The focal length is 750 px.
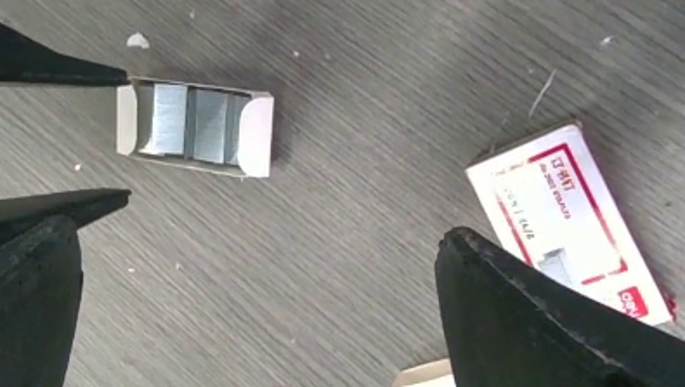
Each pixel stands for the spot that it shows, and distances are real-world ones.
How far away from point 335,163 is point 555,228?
0.08 metres

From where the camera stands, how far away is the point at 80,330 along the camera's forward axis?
33.1cm

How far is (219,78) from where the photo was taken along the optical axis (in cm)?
28.0

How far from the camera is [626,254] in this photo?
0.23 meters

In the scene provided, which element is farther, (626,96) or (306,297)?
(306,297)

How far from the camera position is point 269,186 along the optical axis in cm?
28.4

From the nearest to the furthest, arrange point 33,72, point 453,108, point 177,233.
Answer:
point 33,72
point 453,108
point 177,233

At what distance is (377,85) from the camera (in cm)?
26.2

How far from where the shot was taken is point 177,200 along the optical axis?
0.30m

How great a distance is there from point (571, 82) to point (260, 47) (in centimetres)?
10.8

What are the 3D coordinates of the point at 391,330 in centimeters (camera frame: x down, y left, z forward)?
(5.0, -1.7, 28.2)

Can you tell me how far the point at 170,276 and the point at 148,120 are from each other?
69mm

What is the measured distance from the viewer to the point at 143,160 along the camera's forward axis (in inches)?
11.15

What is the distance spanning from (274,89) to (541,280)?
6.94 inches

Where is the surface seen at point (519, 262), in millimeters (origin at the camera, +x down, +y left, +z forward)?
(11, -27, 122)

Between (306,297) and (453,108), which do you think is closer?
(453,108)

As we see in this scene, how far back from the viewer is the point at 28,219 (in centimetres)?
20.4

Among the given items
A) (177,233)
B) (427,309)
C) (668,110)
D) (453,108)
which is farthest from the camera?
(177,233)

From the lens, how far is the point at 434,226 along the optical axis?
267 mm

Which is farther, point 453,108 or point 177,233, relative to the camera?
point 177,233

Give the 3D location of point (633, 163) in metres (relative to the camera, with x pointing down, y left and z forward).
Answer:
(-0.010, -0.090, 0.242)

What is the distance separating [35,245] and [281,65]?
16.1 centimetres

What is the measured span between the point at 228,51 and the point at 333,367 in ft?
0.42
